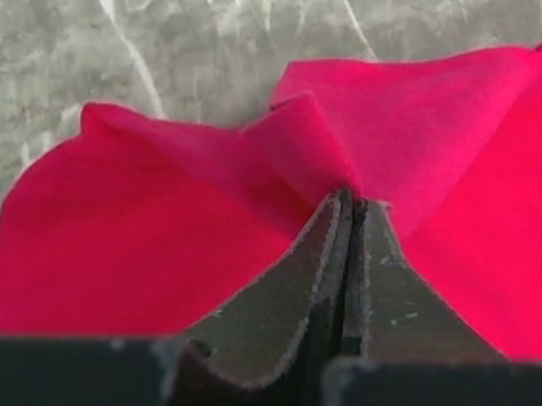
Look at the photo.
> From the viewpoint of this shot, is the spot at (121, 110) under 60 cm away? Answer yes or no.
Yes.
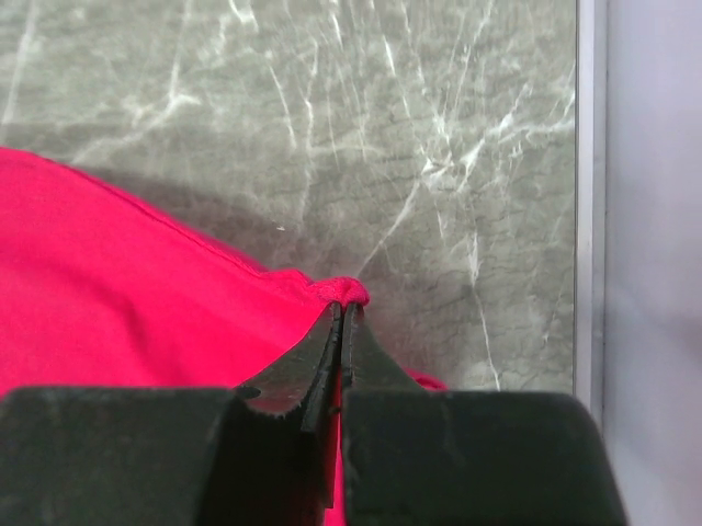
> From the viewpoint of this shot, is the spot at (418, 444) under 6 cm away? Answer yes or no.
Yes.
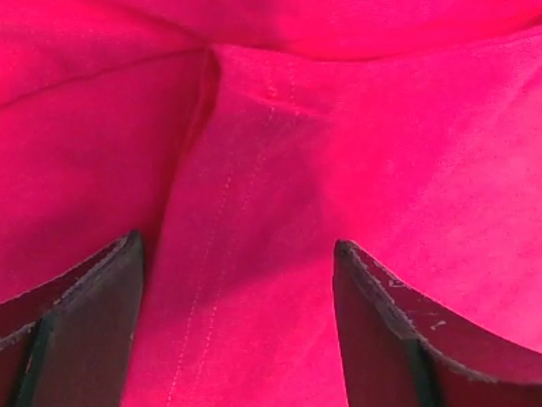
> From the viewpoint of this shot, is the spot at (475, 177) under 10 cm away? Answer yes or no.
No.
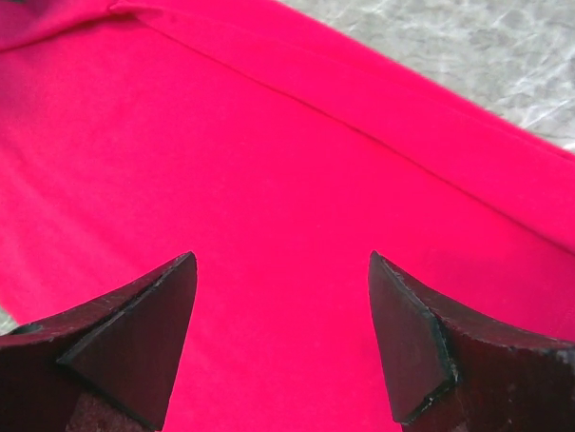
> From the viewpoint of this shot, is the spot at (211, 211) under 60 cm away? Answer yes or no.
Yes.
